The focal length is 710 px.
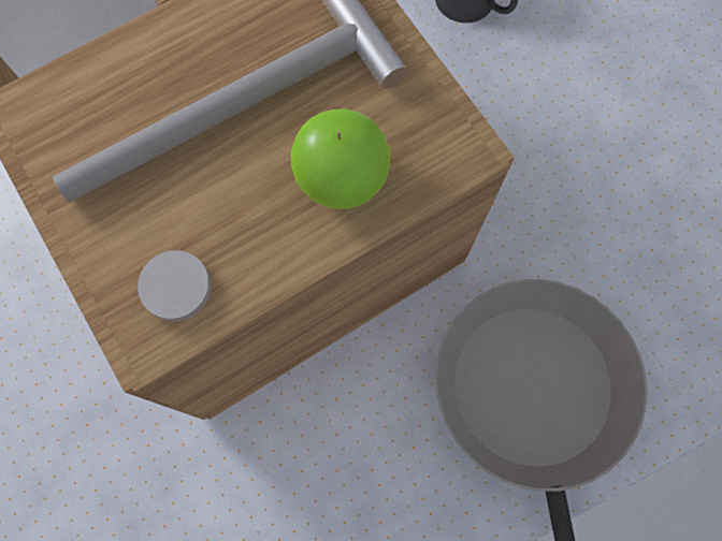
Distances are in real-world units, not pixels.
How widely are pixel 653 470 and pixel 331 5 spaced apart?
2.040 ft

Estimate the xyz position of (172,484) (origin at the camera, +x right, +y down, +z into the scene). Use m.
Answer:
(-0.217, 0.247, 0.818)

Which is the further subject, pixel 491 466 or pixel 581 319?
pixel 581 319

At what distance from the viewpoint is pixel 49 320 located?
87.2cm

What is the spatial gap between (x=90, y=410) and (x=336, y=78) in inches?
19.50

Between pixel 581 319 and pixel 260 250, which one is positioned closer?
pixel 260 250

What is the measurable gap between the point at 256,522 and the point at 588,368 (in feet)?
1.403

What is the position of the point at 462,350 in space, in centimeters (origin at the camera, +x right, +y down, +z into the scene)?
(12.2, 9.6, 85.6)

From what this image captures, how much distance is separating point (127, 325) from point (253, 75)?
23.6cm

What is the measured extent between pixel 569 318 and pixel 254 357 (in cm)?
39.7

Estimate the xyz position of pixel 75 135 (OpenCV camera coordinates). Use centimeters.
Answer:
(-25.0, -11.8, 62.2)

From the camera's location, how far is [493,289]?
83.5cm

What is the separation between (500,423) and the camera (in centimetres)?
83.2

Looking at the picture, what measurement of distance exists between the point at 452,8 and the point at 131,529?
773mm

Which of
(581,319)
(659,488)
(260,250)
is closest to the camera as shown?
(260,250)

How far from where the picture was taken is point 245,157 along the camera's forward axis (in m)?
0.616

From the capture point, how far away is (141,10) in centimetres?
196.7

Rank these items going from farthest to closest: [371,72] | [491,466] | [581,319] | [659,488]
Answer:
1. [659,488]
2. [581,319]
3. [491,466]
4. [371,72]

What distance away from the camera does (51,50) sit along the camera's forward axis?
193.2 centimetres

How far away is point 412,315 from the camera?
87.3 cm

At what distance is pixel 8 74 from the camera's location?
2.736 ft

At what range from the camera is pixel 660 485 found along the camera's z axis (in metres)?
1.612
